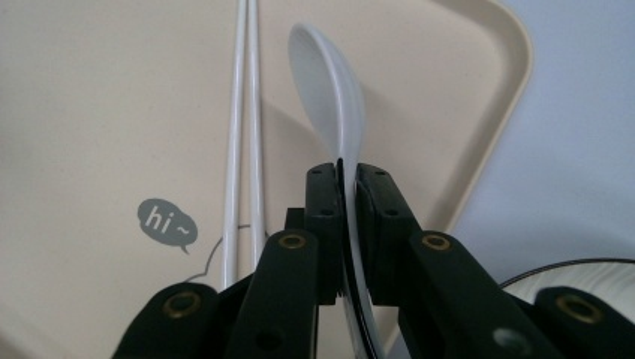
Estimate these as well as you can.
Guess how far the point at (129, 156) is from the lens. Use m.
It's 0.161 meters away.
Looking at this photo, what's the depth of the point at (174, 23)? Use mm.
About 176 millimeters from the camera.
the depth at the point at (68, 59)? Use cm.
The camera is 17.2 centimeters from the point at (68, 59).
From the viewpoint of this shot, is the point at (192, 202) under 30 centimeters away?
Yes.
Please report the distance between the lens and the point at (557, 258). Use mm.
The point at (557, 258) sits about 154 millimeters away.
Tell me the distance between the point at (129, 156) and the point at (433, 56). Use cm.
About 16.4 centimeters, straight-line.
